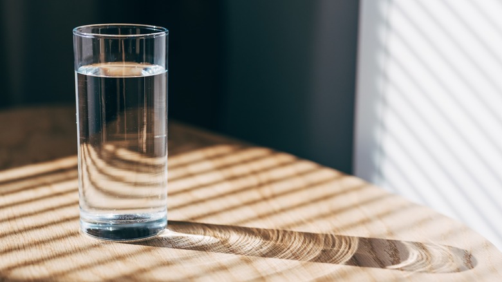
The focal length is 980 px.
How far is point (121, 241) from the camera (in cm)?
67.5
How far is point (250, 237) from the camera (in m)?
0.689
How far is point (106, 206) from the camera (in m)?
0.667
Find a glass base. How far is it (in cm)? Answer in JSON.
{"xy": [123, 226], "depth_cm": 67.5}
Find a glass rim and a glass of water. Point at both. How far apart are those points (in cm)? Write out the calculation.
Glass rim: pixel (146, 27), depth ≈ 68.4 cm
Glass of water: pixel (121, 130), depth ≈ 65.7 cm
Offset across the image ≈ 7.3 cm
Depth offset = 68.4 − 65.7 = 2.7 cm
Straight-line distance = √(offset across the image² + depth offset²) = √(7.3² + 2.7²) = 7.8 cm
